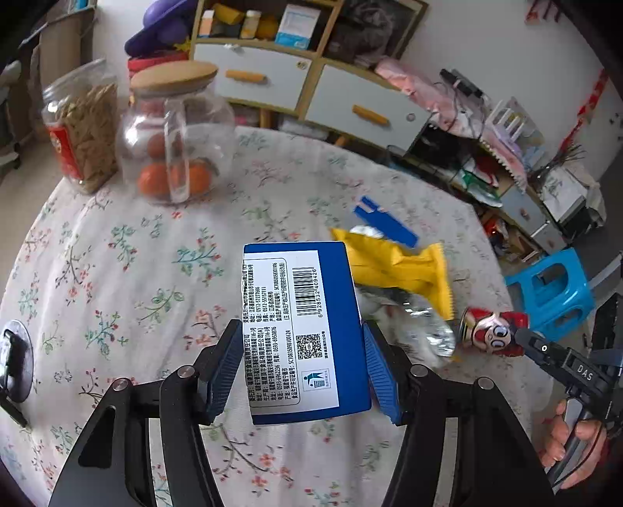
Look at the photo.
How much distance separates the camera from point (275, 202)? 25.3cm.
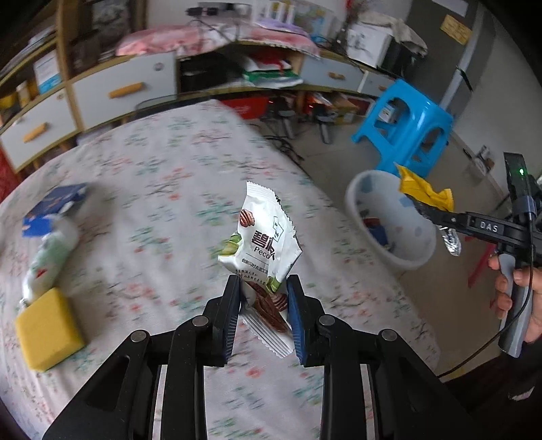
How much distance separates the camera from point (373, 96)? 112.7cm.
